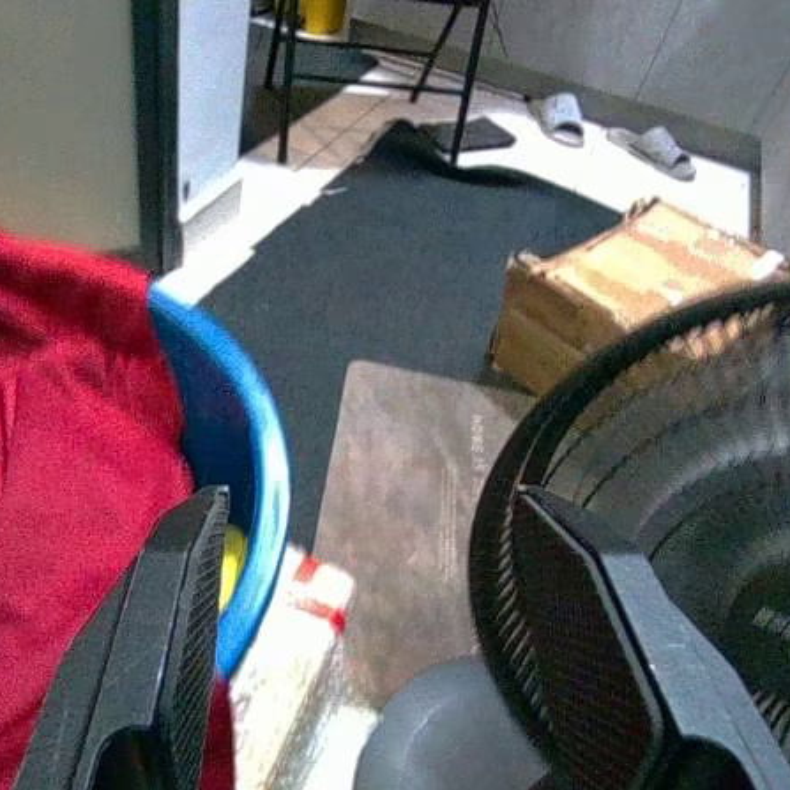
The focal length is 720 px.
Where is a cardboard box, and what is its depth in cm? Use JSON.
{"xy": [573, 301], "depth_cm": 102.3}
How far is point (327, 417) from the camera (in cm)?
107.5
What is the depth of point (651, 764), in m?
0.069
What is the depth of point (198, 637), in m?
0.088
